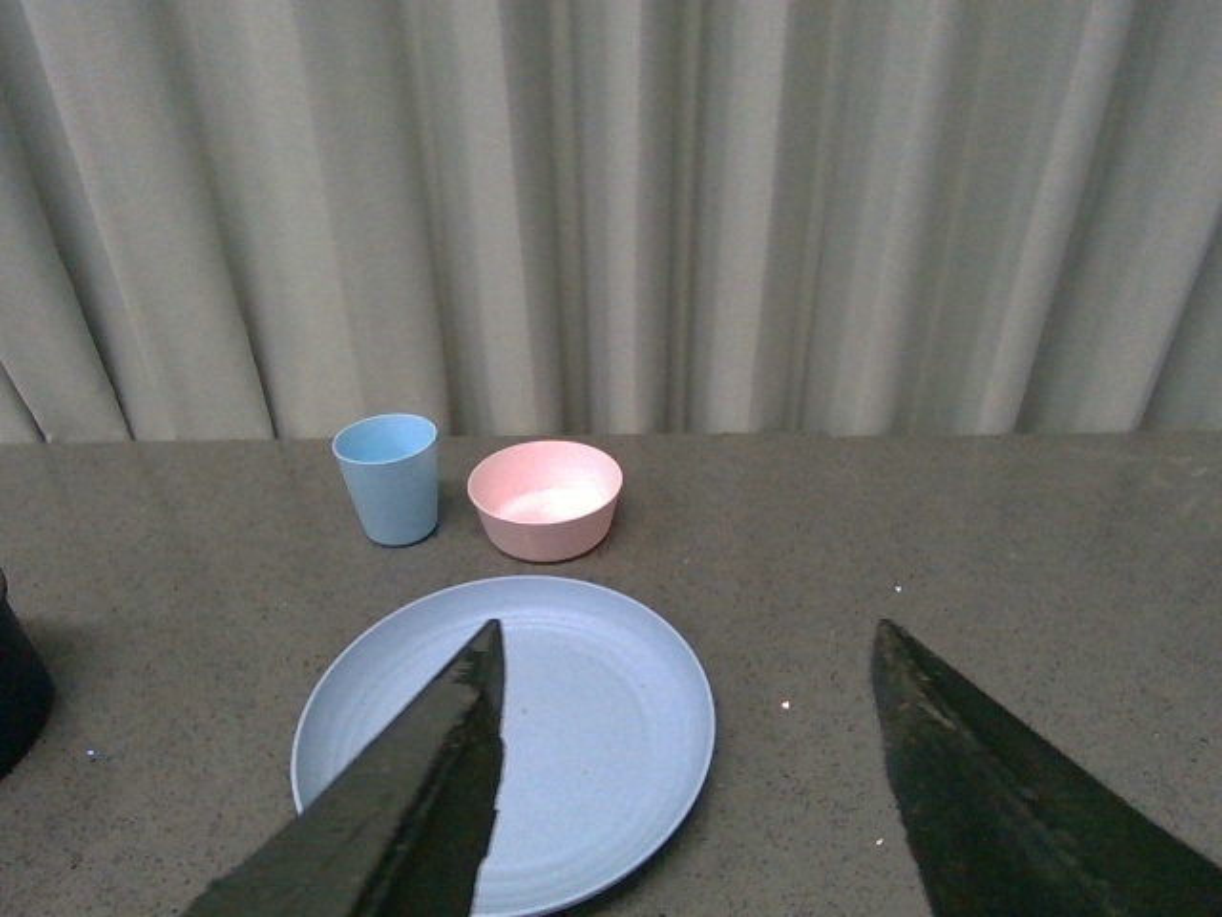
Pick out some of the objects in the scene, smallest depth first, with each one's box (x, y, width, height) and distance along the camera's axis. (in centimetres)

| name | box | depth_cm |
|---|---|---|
| white plate | [292, 577, 422, 340] | 42.5 |
| black object | [0, 571, 53, 207] | 43.3 |
| blue cup | [332, 415, 107, 131] | 54.5 |
| pink bowl | [468, 439, 154, 123] | 63.7 |
| gray curtain | [0, 0, 1222, 441] | 65.7 |

